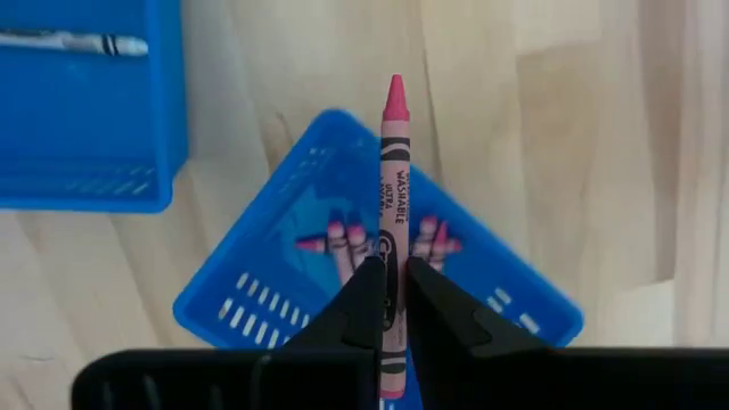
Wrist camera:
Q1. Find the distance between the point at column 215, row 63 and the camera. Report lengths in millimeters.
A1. 179 millimeters

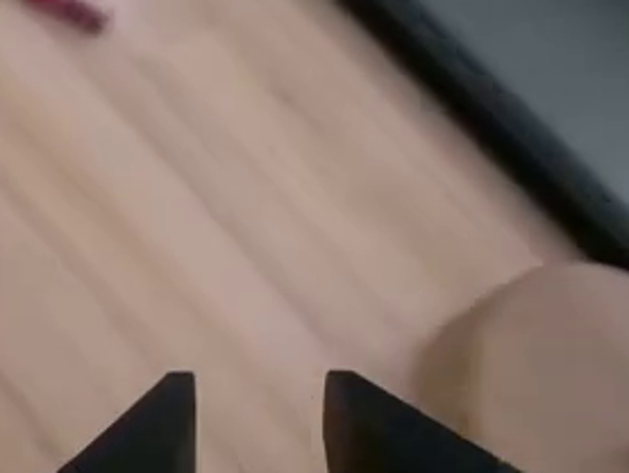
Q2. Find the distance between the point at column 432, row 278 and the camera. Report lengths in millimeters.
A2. 284 millimeters

